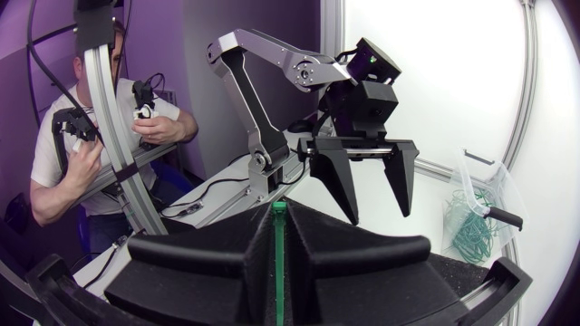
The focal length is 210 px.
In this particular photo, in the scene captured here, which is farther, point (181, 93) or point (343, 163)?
point (181, 93)

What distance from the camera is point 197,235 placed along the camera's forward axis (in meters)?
0.048

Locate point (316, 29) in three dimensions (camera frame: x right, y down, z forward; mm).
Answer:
(462, -1621, 2332)

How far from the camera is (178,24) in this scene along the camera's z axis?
1.024 meters

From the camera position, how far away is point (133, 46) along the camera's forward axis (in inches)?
55.98

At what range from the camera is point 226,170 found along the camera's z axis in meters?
0.637

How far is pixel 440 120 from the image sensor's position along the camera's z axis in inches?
20.80

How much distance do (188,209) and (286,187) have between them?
0.259 metres

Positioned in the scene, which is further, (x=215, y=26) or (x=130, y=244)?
(x=215, y=26)

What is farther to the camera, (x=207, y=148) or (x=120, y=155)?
(x=207, y=148)

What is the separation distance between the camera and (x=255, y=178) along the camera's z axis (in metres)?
0.481

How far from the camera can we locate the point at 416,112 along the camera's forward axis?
0.576 m

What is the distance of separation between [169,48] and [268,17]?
3.096 ft

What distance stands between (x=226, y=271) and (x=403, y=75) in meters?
0.713

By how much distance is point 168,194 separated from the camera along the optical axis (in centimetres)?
78.1

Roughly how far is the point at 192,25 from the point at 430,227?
1.558 metres

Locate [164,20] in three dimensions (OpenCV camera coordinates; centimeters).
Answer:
(-83.2, -94.3, 106.4)
